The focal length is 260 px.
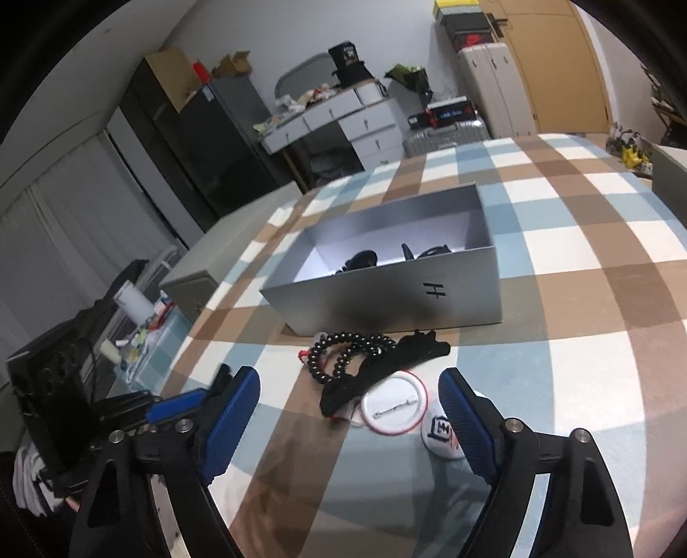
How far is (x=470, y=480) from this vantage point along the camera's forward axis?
10.2 cm

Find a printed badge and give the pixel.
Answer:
(442,434)

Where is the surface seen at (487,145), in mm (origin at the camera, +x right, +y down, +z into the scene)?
(269, -301, 407)

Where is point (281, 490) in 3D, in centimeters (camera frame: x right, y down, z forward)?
(-4.7, 13.0, 14.0)

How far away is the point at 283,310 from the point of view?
0.21 meters

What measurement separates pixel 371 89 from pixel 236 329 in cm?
158.7

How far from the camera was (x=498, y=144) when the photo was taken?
39.2 cm

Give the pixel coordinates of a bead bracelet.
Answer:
(348,352)

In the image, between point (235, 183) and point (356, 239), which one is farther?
point (235, 183)

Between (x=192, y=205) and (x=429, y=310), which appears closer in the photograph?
(x=429, y=310)

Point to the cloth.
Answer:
(580, 301)

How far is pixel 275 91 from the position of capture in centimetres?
159.8

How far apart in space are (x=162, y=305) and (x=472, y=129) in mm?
1648

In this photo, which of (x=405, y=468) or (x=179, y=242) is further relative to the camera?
(x=179, y=242)

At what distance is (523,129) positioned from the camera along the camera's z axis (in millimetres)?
1019

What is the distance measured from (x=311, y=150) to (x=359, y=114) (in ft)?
2.62

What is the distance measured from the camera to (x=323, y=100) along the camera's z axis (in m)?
1.33

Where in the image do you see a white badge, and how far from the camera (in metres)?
(393, 410), 0.151 metres

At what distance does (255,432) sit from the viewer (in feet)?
0.61

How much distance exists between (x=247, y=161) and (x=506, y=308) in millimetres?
2099

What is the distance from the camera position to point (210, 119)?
148.6cm
